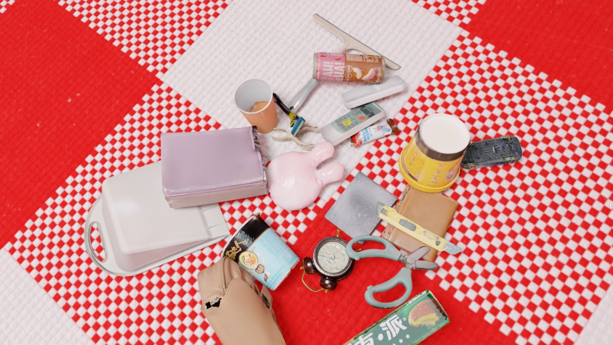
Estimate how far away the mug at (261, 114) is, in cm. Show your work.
Edge pixels: (258, 79), (259, 132)
Actual size parallel to the image plane ≈ 11.0 cm
Size in the image = √((259 - 258)² + (132 - 79)²) = 53 px
Focal length ≈ 440 px
Depth = focal length × actual size / size in the image = 440 × 11.0 / 53 = 91.3 cm
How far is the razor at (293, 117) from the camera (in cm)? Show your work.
Edge pixels: (273, 93), (296, 136)
Actual size parallel to the image plane ≈ 10.5 cm
Size in the image = √((296 - 273)² + (136 - 93)²) = 49 px
Depth = focal length × actual size / size in the image = 440 × 10.5 / 49 = 94.3 cm
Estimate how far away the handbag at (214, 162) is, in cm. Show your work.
Edge pixels: (161, 168), (264, 168)
Actual size parallel to the image plane ≈ 20.7 cm
Size in the image = 264 - 161 = 103 px
Depth = focal length × actual size / size in the image = 440 × 20.7 / 103 = 88.4 cm
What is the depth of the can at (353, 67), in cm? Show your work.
Edge pixels: (313, 65), (384, 70)
Actual size parallel to the image plane ≈ 14.9 cm
Size in the image = √((384 - 313)² + (70 - 65)²) = 71 px
Depth = focal length × actual size / size in the image = 440 × 14.9 / 71 = 92.3 cm
